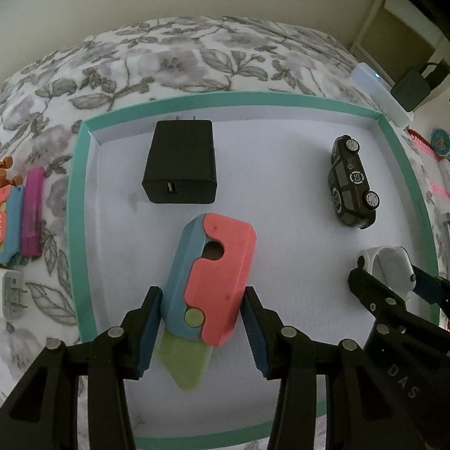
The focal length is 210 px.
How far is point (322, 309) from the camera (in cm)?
12.5
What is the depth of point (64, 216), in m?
0.14
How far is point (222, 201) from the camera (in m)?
0.14
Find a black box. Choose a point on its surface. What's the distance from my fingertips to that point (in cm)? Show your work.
Where the fingertips would meet: at (199, 293), depth: about 13.1 cm
Black box: at (180, 171), depth: about 11.4 cm
Forward = object depth - fingertip depth = 11.4 - 13.1 = -1.7 cm
Right of the fingertips: about -1.1 cm
Down from the fingertips: about -7.2 cm
Total distance = sqrt(forward^2 + right^2 + down^2) = sqrt((-1.7)^2 + (-1.1)^2 + (-7.2)^2) = 7.5 cm
